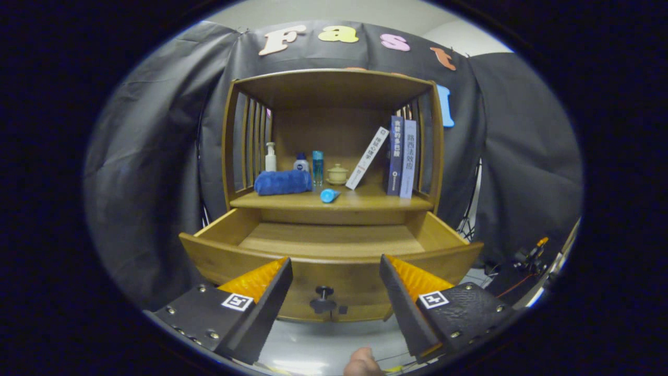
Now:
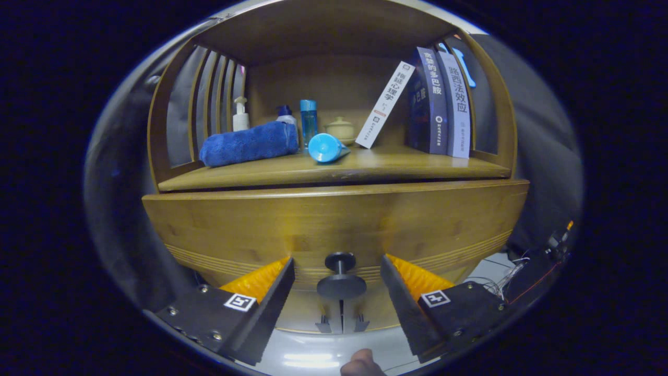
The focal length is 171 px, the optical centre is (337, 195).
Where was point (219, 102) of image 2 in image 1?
[257, 146]
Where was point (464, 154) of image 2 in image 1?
[408, 196]
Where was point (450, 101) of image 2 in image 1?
[403, 161]
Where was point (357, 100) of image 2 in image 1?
[351, 147]
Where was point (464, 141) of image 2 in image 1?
[408, 188]
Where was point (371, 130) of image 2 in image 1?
[355, 178]
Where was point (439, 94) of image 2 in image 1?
[397, 156]
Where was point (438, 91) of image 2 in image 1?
[397, 154]
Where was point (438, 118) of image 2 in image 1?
[394, 173]
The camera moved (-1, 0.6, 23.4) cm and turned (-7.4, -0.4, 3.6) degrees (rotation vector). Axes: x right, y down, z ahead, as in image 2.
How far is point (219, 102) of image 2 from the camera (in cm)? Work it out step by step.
Match in image 1: (257, 146)
Lens distortion: too large to triangulate
Depth ≈ 26.8 cm
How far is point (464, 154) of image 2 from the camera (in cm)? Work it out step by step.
Match in image 1: (408, 196)
Lens distortion: too large to triangulate
Depth ≈ 22.2 cm
